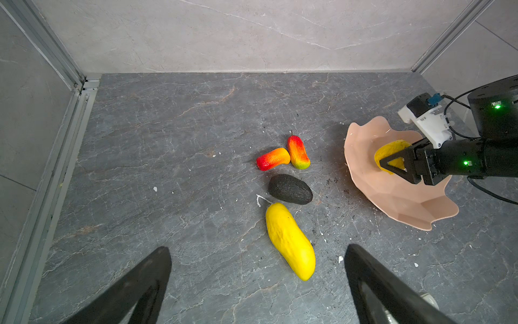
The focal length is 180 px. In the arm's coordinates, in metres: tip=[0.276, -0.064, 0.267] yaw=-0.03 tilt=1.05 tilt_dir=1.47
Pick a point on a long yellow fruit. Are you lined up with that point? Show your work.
Long yellow fruit: pixel (290, 241)
Spot straight below the gripper: (237, 276)
Error right in the picture ~ 0.083 m
Error up in the picture ~ 0.045 m
Picture right, in the arm's axes = (cos(yaw), sin(yaw)) = (cos(-0.03), sin(-0.03)) = (1.000, -0.030)
Picture up, in the arm's axes = (-sin(yaw), cos(yaw)) = (0.030, 1.000)
Move = error right * picture right + error up * picture up = 0.083 * (1.000, -0.030) + 0.045 * (0.030, 1.000) = (0.084, 0.043) m
New position = tip + move = (0.276, -0.064) + (0.084, 0.043) = (0.360, -0.021) m
Distance to move = sqrt(0.084**2 + 0.043**2) = 0.094 m
Lined up (within 0.02 m)? 0.094 >= 0.02, so no
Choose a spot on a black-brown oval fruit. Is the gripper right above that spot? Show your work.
Black-brown oval fruit: pixel (288, 189)
Spot straight below the gripper: (237, 276)
Error right in the picture ~ 0.090 m
Error up in the picture ~ 0.133 m
Picture right, in the arm's axes = (cos(yaw), sin(yaw)) = (cos(-0.03), sin(-0.03)) = (1.000, -0.030)
Picture up, in the arm's axes = (-sin(yaw), cos(yaw)) = (0.030, 1.000)
Move = error right * picture right + error up * picture up = 0.090 * (1.000, -0.030) + 0.133 * (0.030, 1.000) = (0.094, 0.130) m
New position = tip + move = (0.276, -0.064) + (0.094, 0.130) = (0.370, 0.066) m
Distance to move = sqrt(0.094**2 + 0.130**2) = 0.160 m
Lined up (within 0.02 m)? 0.160 >= 0.02, so no
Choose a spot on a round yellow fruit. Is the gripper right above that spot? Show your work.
Round yellow fruit: pixel (398, 145)
Spot straight below the gripper: (237, 276)
Error right in the picture ~ 0.326 m
Error up in the picture ~ 0.217 m
Picture right, in the arm's axes = (cos(yaw), sin(yaw)) = (cos(-0.03), sin(-0.03)) = (1.000, -0.030)
Picture up, in the arm's axes = (-sin(yaw), cos(yaw)) = (0.030, 1.000)
Move = error right * picture right + error up * picture up = 0.326 * (1.000, -0.030) + 0.217 * (0.030, 1.000) = (0.333, 0.207) m
New position = tip + move = (0.276, -0.064) + (0.333, 0.207) = (0.609, 0.143) m
Distance to move = sqrt(0.333**2 + 0.207**2) = 0.392 m
Lined up (within 0.02 m)? 0.392 >= 0.02, so no
